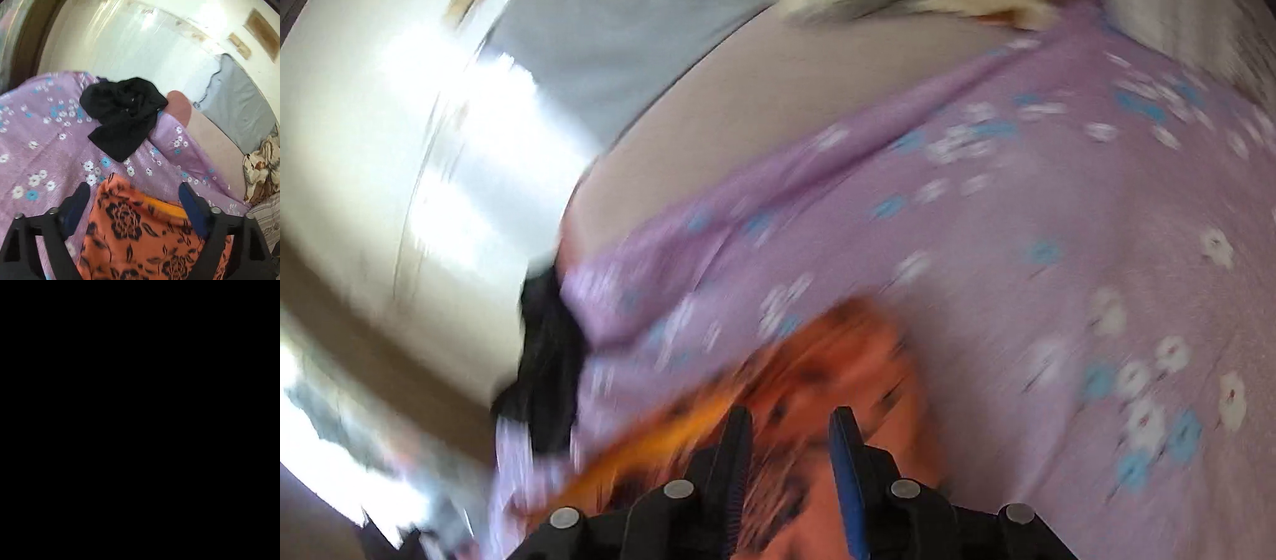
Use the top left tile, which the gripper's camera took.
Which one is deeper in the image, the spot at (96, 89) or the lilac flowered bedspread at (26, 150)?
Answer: spot at (96, 89)
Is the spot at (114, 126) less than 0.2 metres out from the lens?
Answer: nope
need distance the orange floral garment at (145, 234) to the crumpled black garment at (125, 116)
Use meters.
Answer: 0.31
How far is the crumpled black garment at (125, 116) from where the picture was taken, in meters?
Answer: 0.38
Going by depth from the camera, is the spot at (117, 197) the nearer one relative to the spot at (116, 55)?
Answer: yep
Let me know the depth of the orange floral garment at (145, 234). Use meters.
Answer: 0.20
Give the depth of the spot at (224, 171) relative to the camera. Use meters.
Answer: 0.52
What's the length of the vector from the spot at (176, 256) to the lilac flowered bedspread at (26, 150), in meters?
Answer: 0.37
